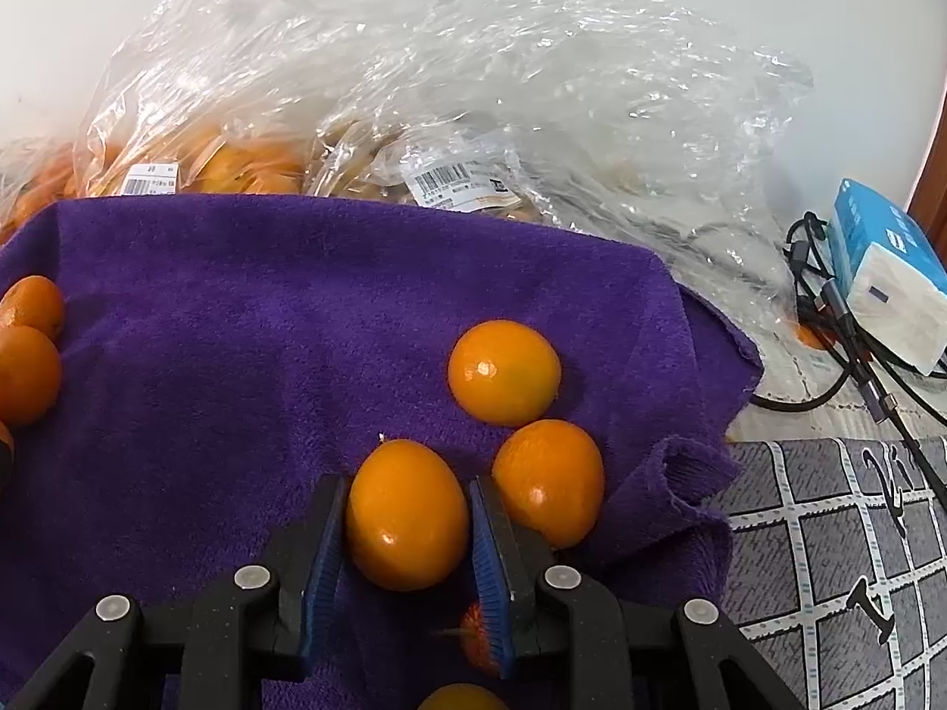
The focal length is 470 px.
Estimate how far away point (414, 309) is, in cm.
18.0
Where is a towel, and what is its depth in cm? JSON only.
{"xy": [247, 348], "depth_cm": 17.2}
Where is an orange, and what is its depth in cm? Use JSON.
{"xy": [406, 515], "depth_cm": 10.0}
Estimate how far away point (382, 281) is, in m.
0.185
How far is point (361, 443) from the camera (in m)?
0.144
